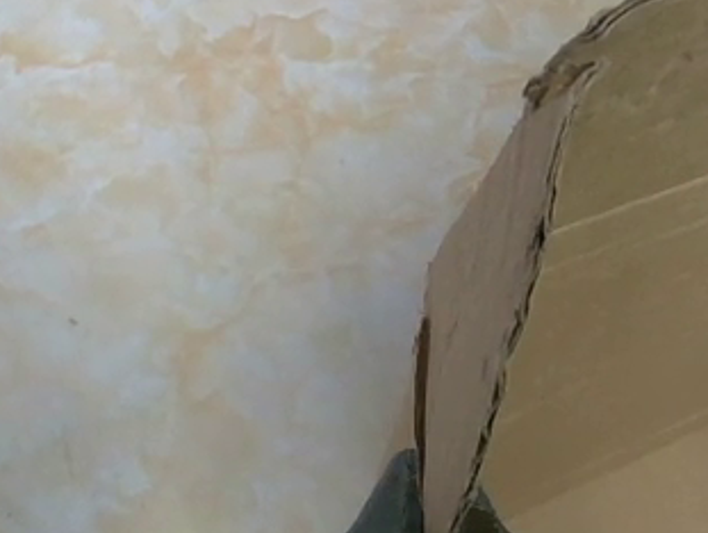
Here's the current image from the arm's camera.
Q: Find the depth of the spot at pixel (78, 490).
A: 13.4 inches
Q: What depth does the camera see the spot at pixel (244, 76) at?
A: 16.6 inches
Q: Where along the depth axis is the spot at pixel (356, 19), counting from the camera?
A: 17.6 inches
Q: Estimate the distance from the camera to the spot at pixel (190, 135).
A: 16.0 inches
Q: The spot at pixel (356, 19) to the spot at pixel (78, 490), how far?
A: 10.0 inches
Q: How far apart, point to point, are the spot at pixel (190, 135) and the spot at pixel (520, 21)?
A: 7.2 inches
